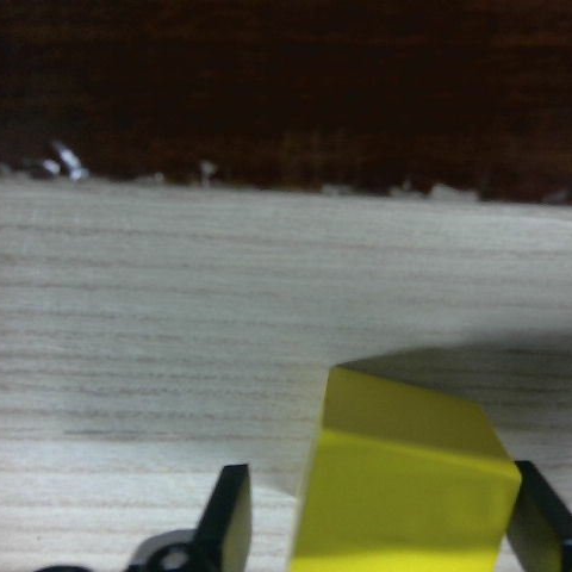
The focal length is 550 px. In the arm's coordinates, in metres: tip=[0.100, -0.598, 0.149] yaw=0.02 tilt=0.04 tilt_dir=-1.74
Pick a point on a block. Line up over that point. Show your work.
Block: at (406, 482)
Going straight down, the gripper lands at: (374, 485)
Error right in the picture ≈ 0.005 m
Error up in the picture ≈ 0.016 m
Picture right, in the arm's axes = (cos(yaw), sin(yaw)) = (cos(0.02), sin(0.02)) = (1.000, 0.020)
Picture up, in the arm's axes = (-sin(yaw), cos(yaw)) = (-0.020, 1.000)
Move = error right * picture right + error up * picture up = 0.005 * (1.000, 0.020) + 0.016 * (-0.020, 1.000) = (0.005, 0.016) m
New position = tip + move = (0.100, -0.598) + (0.005, 0.016) = (0.105, -0.582) m
Distance to move = sqrt(0.005^2 + 0.016^2) = 0.017 m
Already lined up (within 0.02 m)? 0.017 < 0.02, so yes
